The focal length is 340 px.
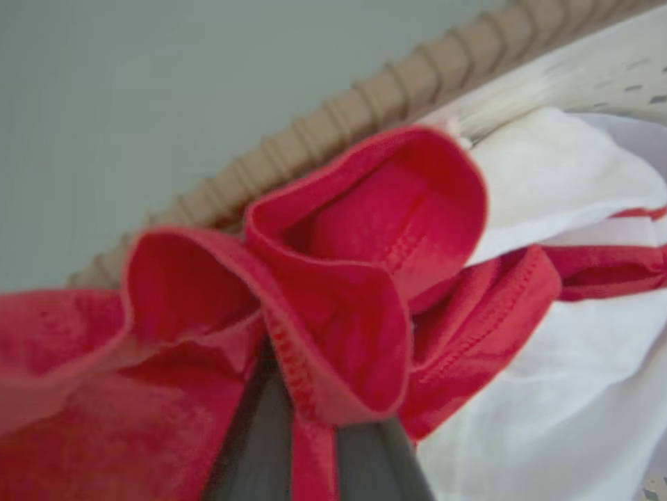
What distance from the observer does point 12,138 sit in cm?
20.0

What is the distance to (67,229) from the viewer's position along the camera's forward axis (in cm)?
20.9

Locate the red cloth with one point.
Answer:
(347, 305)

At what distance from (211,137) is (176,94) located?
3.4 centimetres

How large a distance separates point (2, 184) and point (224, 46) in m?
0.172

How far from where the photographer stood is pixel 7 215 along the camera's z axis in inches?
8.03

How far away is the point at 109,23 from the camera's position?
0.658ft

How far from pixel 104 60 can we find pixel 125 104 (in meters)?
0.029

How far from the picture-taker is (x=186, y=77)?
8.22 inches

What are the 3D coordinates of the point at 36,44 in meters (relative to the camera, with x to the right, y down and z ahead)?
(-0.187, -0.131, 0.197)

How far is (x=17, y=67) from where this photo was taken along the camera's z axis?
0.197 metres

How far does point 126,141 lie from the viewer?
0.209m

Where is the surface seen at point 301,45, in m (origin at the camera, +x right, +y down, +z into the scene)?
(-0.020, -0.127, 0.214)

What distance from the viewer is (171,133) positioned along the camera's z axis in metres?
0.212

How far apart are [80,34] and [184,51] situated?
2.63 inches
